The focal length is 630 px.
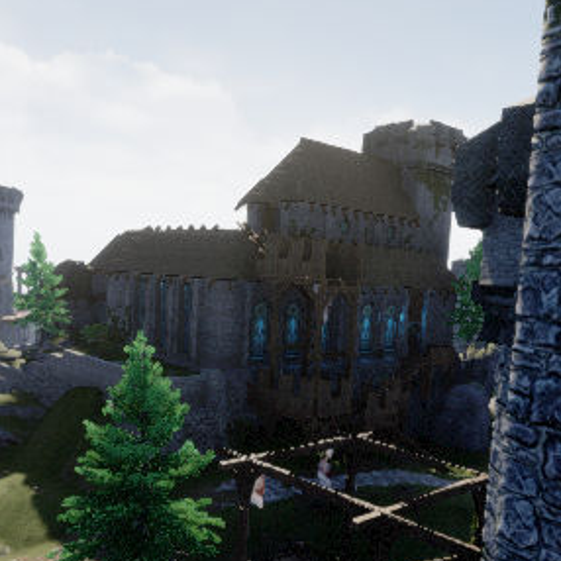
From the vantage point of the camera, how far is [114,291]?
50124 millimetres

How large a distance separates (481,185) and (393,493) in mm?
26110

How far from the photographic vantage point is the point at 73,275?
59.3m

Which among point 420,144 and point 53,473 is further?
point 420,144

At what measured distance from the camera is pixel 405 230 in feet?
186

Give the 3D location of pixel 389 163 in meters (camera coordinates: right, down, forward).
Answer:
(10.20, -10.55, 59.39)

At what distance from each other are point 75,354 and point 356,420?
20.3 meters

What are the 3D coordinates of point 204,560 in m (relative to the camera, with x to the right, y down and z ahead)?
(-3.32, 12.43, 26.78)

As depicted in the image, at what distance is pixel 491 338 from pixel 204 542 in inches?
756

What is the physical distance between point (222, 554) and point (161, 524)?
827cm

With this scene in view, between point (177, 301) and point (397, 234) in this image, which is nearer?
point (177, 301)

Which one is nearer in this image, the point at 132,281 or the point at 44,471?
the point at 44,471

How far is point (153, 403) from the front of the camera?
20583 millimetres

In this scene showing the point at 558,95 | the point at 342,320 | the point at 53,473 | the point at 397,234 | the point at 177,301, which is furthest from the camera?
the point at 397,234

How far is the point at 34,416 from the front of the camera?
46.8 m

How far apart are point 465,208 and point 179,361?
31.0 meters

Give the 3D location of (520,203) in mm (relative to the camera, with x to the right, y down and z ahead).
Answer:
(4216, -1304, 11056)

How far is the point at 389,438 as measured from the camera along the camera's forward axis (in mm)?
40952

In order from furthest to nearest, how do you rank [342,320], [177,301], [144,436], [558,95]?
[342,320], [177,301], [144,436], [558,95]

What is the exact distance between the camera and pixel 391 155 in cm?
5968

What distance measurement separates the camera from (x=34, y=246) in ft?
169

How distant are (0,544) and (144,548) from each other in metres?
15.1

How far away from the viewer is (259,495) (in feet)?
75.6
